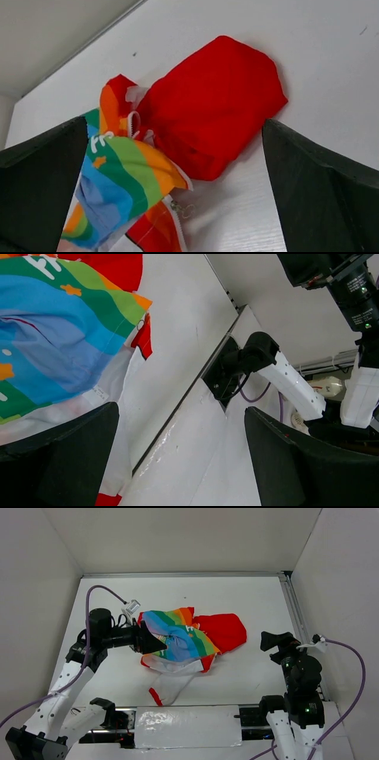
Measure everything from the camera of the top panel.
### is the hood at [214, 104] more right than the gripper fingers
Yes.

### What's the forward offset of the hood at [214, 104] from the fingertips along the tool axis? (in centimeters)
Approximately 18 cm.

